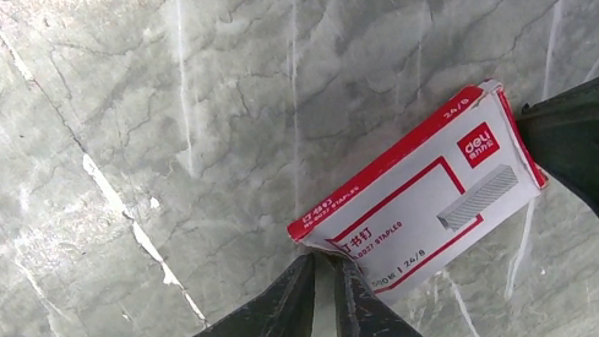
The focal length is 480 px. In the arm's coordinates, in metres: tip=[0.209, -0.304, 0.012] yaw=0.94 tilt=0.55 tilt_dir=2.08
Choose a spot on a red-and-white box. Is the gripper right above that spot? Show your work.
Red-and-white box: at (461, 172)
Where the gripper would land: (320, 261)
Gap right in the picture ≈ 0.039 m
Gap up in the picture ≈ 0.031 m
Picture right, in the arm's axes = (cos(yaw), sin(yaw)) = (cos(0.94), sin(0.94)) = (0.590, 0.808)
Picture up, in the arm's axes = (-sin(yaw), cos(yaw)) = (-0.808, 0.590)
Move = gap right × picture right + gap up × picture up = 0.039 × (0.590, 0.808) + 0.031 × (-0.808, 0.590) = (-0.002, 0.050) m
New position = tip + move = (0.209, -0.304) + (-0.002, 0.050) = (0.207, -0.254) m
Length of the move = √((-0.002)² + 0.050²) = 0.050 m
Lined up (within 0.02 m)? 0.050 ≥ 0.02, so no
